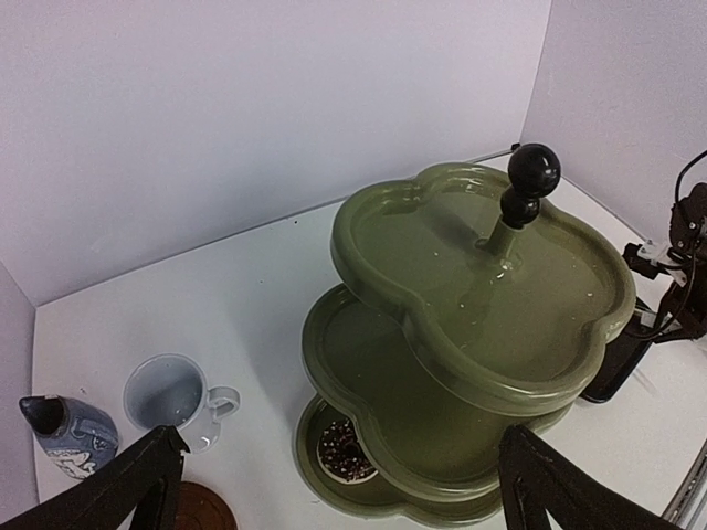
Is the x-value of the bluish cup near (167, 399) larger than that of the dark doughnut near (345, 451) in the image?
no

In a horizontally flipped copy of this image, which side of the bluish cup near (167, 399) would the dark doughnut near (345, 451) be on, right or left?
left

